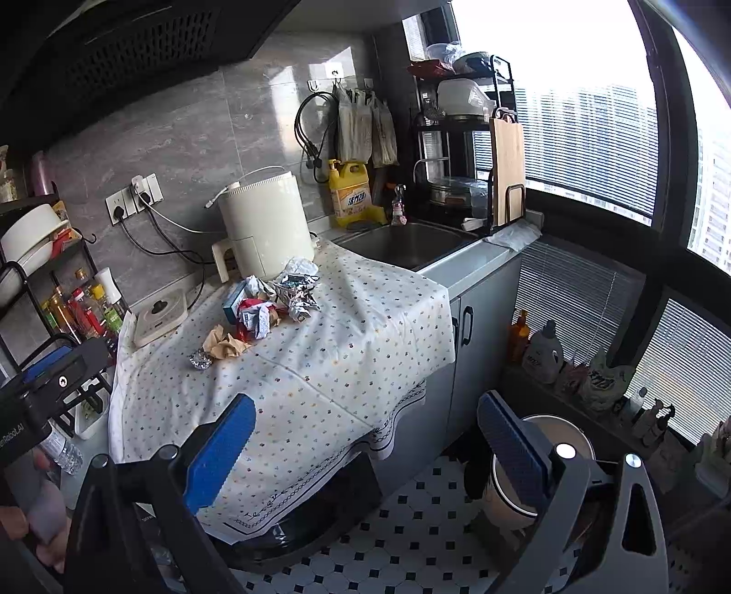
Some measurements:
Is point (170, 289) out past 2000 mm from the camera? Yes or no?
no
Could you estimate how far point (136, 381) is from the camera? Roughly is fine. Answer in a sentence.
The range from the camera to point (136, 381) is 442 mm.
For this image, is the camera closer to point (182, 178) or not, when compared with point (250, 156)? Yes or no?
yes
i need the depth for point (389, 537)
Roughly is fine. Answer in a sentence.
Relative to the camera, point (389, 537) sits at a depth of 860 mm.
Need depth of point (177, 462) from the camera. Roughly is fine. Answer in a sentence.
Looking through the camera, point (177, 462) is about 61 mm away.
